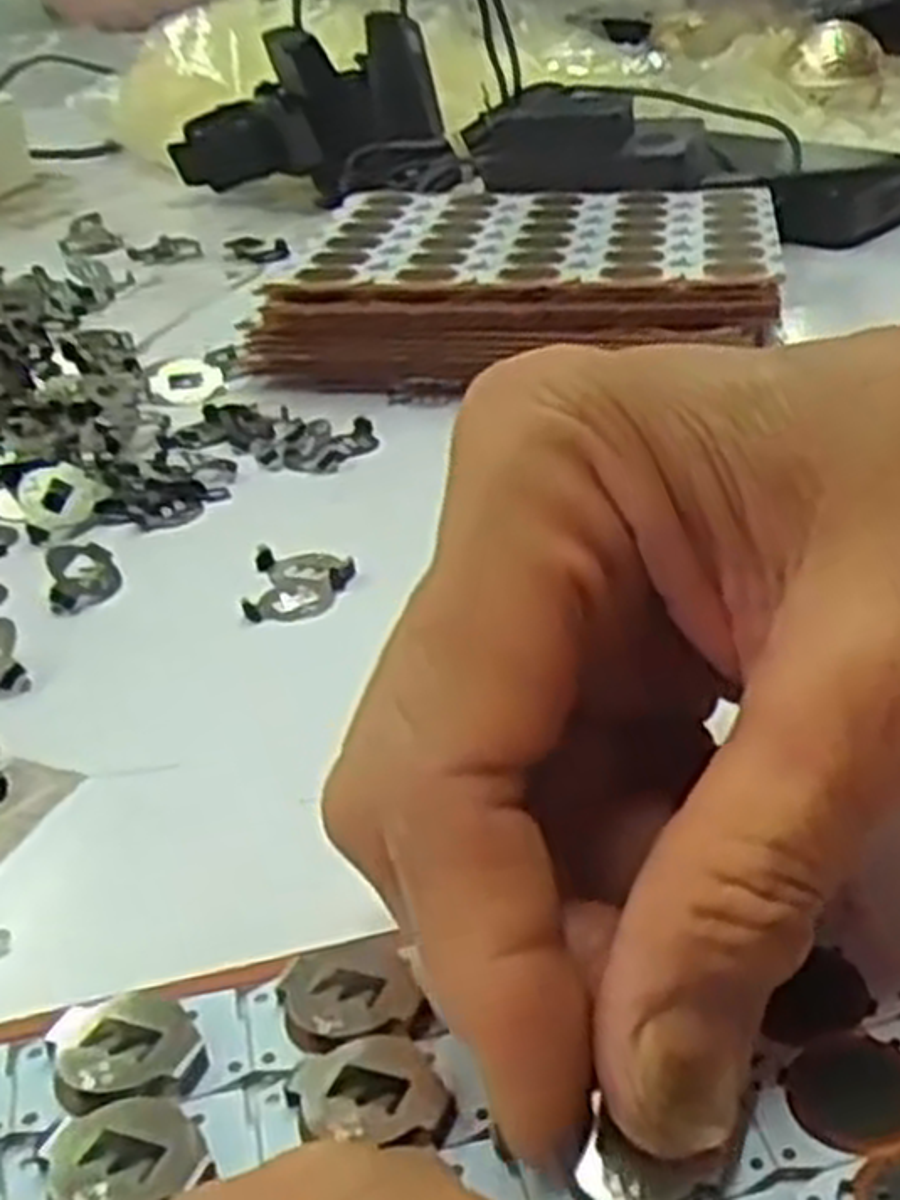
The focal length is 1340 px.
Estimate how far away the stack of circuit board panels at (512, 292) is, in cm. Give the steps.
Endpoints: (260, 299), (782, 279)
True size ≈ 17.0 cm
Apparent size = √((782 − 260)² + (299 − 279)²) = 522 px
Depth = focal length × true size ÷ apparent size = 1340 × 17.0 ÷ 522 = 43.6 cm
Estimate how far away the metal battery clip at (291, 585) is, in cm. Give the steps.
Endpoints: (256, 569), (356, 569)
True size ≈ 2.2 cm
Apparent size = 356 − 256 = 100 px
Depth = focal length × true size ÷ apparent size = 1340 × 2.2 ÷ 100 = 29.5 cm
